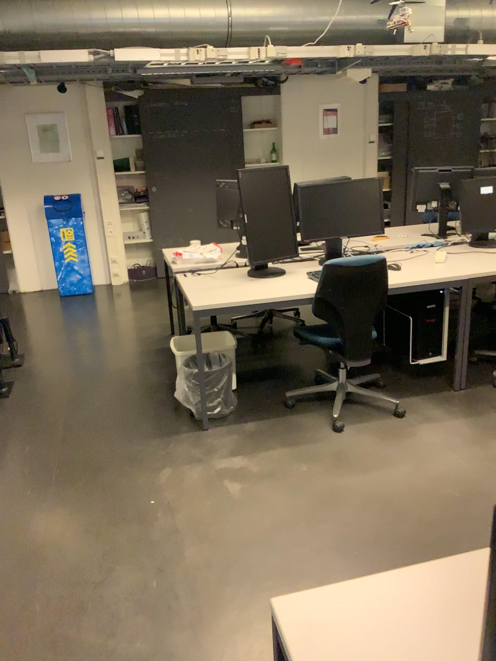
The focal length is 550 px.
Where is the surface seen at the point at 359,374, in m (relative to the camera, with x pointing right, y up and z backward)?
(0.74, -0.34, -3.65)

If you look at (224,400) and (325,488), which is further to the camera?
(224,400)

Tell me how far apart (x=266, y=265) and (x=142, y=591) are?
2082 mm

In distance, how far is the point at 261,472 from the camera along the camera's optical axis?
2.65 metres

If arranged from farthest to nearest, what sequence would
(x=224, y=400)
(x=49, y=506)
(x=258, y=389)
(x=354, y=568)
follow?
1. (x=258, y=389)
2. (x=224, y=400)
3. (x=49, y=506)
4. (x=354, y=568)

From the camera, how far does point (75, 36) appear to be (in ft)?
14.1

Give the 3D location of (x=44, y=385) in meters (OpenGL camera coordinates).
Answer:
(-1.39, -0.42, -3.77)

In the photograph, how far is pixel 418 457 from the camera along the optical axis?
2.70 m

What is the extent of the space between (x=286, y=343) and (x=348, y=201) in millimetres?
1257

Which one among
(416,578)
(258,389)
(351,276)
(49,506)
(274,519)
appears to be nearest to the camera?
(416,578)

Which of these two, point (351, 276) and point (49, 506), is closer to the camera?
point (49, 506)

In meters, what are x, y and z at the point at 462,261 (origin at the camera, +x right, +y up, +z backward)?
(1.37, 0.40, -3.51)

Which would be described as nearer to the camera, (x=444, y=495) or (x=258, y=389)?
(x=444, y=495)

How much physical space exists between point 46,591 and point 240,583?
0.70 m

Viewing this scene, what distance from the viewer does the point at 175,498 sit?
8.14 ft

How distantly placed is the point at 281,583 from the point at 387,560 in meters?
0.41

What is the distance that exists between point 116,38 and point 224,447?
344 centimetres

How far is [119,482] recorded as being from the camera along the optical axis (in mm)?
2617

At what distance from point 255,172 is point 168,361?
1571 millimetres

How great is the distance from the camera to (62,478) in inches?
105

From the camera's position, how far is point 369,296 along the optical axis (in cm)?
292

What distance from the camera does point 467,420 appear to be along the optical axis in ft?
9.94

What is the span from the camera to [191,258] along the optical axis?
12.7 ft
